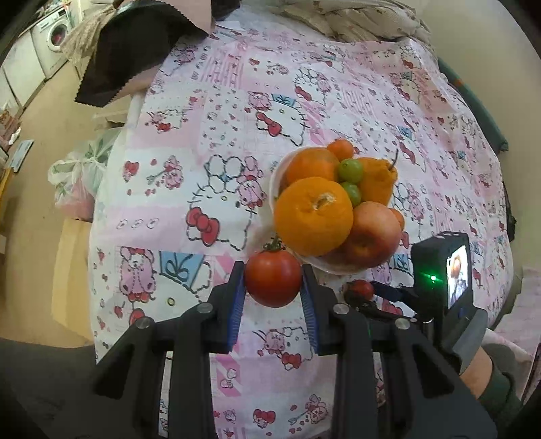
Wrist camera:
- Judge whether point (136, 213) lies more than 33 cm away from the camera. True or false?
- False.
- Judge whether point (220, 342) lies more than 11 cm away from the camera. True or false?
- False.
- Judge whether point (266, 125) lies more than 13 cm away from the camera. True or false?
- True.
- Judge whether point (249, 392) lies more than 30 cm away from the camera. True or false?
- False.
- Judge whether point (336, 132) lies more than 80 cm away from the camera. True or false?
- False.
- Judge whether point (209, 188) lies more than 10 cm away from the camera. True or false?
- True.
